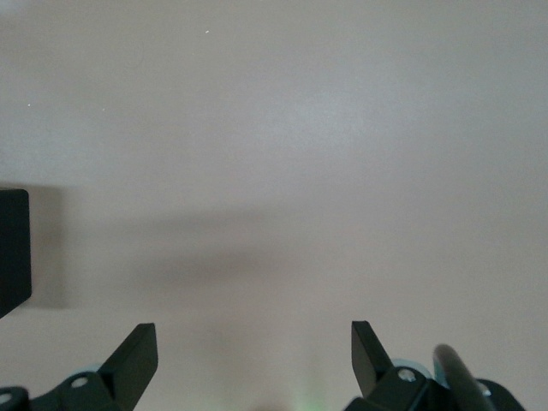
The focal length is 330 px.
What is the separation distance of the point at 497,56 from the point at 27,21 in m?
0.853

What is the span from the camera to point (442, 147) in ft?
2.047

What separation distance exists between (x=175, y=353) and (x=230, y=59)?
0.595 metres

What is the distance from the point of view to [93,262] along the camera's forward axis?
2.160ft

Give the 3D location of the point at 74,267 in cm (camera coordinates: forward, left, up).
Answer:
(66.0, 40.4, -12.2)

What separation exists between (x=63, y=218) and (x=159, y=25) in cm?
41.1

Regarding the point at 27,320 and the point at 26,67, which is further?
the point at 27,320

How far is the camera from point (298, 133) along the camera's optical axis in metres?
0.620

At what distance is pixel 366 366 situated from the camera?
127 mm

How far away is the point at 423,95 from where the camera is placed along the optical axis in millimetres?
610

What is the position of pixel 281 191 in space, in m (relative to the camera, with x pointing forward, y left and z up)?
(0.637, -0.010, 0.030)

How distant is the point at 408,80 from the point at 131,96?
1.683ft

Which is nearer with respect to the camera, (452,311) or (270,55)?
(270,55)

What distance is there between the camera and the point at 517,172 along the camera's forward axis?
63.1cm

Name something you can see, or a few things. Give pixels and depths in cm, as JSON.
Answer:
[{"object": "box", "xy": [13, 248], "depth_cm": 59.1}]

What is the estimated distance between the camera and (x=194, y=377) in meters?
0.696

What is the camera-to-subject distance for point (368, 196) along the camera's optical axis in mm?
638

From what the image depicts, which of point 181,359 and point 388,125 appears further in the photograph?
point 181,359
